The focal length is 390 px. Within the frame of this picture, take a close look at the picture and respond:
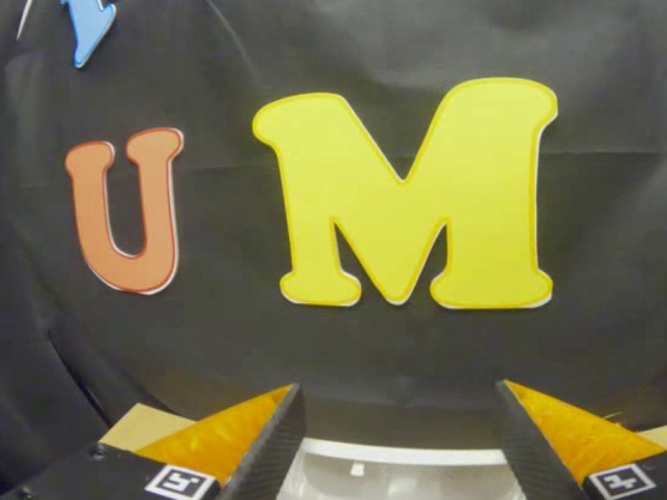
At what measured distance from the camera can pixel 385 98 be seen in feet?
1.29

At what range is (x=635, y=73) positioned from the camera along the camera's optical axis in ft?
0.91

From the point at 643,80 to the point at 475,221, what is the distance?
0.909ft

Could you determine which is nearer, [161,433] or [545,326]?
[545,326]

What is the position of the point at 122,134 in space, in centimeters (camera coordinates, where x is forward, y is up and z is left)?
(51.4, 19.5, 34.2)

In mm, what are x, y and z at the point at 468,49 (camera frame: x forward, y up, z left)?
(347, 250, -140)

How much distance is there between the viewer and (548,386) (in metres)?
0.42

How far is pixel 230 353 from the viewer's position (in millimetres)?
553

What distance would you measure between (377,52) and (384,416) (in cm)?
54.8

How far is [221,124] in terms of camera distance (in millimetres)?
463

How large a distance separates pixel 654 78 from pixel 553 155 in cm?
17.2

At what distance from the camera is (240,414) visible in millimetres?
125

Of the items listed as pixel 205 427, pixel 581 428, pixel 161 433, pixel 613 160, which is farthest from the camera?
pixel 161 433

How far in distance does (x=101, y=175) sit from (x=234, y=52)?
0.33 m

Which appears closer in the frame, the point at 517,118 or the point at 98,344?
the point at 517,118

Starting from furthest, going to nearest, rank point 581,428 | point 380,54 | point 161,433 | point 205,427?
point 161,433, point 380,54, point 205,427, point 581,428

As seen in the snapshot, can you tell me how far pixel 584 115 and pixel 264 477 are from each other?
0.43 m

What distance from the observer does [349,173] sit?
42.6 centimetres

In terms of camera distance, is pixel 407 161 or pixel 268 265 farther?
pixel 268 265

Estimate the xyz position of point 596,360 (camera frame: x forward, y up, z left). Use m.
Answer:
(0.383, -0.168, -0.324)

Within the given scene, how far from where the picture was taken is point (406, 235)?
1.392ft

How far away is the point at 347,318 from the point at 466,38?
40.7cm

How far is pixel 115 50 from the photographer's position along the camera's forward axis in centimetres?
48.2
